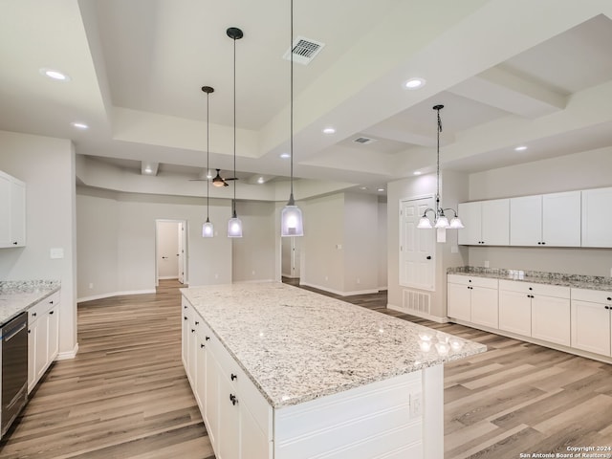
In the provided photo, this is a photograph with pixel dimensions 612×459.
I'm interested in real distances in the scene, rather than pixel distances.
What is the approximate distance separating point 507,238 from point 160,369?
5.14 m

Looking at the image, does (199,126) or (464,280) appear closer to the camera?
(199,126)

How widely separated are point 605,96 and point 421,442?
3.75 meters

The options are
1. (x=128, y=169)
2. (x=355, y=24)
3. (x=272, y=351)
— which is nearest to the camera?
(x=272, y=351)

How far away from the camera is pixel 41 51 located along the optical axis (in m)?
2.05

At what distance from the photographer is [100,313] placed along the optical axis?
6172mm

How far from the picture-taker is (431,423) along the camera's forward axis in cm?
158

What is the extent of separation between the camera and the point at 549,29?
1748 mm

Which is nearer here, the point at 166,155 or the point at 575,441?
the point at 575,441

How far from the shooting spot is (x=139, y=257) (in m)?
8.33

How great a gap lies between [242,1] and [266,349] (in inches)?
86.1

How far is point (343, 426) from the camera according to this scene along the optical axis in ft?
4.35

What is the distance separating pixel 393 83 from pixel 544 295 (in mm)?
3700

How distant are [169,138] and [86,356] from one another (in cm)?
294

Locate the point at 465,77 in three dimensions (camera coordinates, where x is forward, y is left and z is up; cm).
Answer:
(229, -115, 110)

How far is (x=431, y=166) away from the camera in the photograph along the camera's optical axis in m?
5.17

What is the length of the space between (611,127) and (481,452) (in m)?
3.49

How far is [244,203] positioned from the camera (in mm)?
9820

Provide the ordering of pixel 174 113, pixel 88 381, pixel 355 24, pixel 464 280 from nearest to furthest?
pixel 355 24 < pixel 88 381 < pixel 174 113 < pixel 464 280

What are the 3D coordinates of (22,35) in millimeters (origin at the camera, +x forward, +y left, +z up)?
(1902, 1708, 1167)

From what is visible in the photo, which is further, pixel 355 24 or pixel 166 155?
pixel 166 155

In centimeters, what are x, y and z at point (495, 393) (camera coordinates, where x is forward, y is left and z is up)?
(300, -180, -156)

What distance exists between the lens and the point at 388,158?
5.86 m
